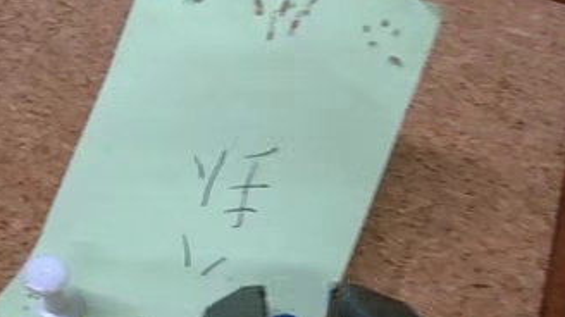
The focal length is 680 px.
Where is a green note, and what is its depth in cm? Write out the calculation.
Pixel: (236, 142)
Edge pixels: (91, 116), (361, 225)
Span in pixels = sqrt((361 - 91)^2 + (225 - 116)^2) = 291 px
Actual span: about 5.1 cm
Depth = focal length * actual span / span in pixels = 680 * 5.1 / 291 = 11.9 cm
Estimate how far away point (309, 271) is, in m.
0.112
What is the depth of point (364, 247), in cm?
12.4
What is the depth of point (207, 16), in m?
0.117
